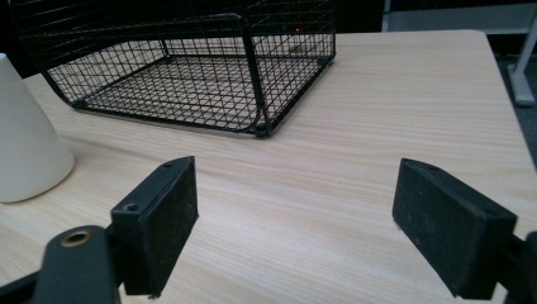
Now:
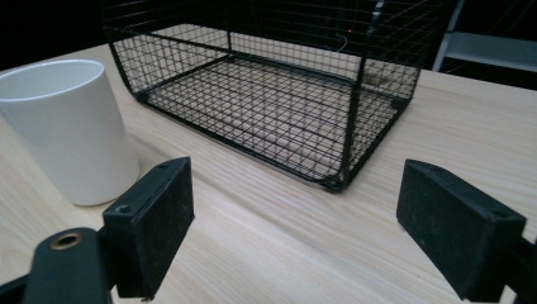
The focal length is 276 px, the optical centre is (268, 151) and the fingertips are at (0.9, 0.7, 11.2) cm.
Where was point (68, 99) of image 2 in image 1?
out of view
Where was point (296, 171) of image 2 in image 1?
[225, 128]
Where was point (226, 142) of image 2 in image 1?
[160, 121]
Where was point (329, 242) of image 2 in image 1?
[258, 176]
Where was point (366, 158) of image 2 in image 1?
[291, 106]
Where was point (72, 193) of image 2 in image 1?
[3, 192]
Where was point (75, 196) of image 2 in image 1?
[4, 195]
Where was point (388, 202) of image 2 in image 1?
[314, 134]
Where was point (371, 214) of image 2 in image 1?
[298, 147]
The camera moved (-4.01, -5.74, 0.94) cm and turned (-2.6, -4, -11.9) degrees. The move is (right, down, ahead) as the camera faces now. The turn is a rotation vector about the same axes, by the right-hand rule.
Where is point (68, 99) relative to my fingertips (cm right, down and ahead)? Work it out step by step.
Match in image 1: out of view, so can't triangulate
Depth by eye ≈ 17.7 cm
Right of the camera = (x - centre x) · depth / focal length = (68 - 268) · 17.7 / 276 = -12.8 cm
Down from the camera = (y - centre y) · depth / focal length = (99 - 151) · 17.7 / 276 = -3.3 cm
Offset = (right, down, depth) - fingertips = (-12.8, -3.3, 17.7) - (0.9, 0.7, 11.2) = (-13.7, -4.0, 6.5) cm
Between the fingers? no
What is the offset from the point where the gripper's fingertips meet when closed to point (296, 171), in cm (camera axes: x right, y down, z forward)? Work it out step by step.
Match in image 1: (225, 128)
Lens distortion: small
Corrected for the turn = (225, 128) rotated by (2.6, 4, 11.9) degrees = (251, 109)
Parallax in y = 109 - 171 = -62 px
Pixels from centre = 109 - 151 = -42 px
Depth = (focal length · move down - pixels from centre · move ahead) / parallax = (276 · (-5.74) - (-42) · 0.94) / (-62) = (-1584.24 - (-39.48)) / (-62) = -1544.76 / (-62) = 24.9 cm
Right of the camera = (x - centre x) · depth / focal length = (296 - 268) · 24.9 / 276 = 2.5 cm
Down from the camera = (y - centre y) · depth / focal length = (171 - 151) · 24.9 / 276 = 1.8 cm
Offset = (right, down, depth) - fingertips = (2.5, 1.8, 24.9) - (0.9, 0.7, 11.2) = (1.6, 1.1, 13.7) cm
Between the fingers? no
